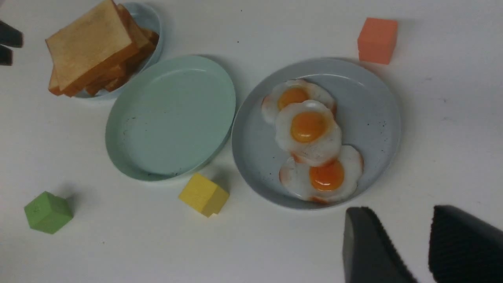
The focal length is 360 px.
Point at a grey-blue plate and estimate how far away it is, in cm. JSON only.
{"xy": [367, 117], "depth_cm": 39.8}
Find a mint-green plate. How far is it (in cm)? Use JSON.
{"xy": [171, 116], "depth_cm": 48.5}
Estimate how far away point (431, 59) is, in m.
0.407
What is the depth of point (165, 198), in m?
0.437
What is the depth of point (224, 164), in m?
0.432
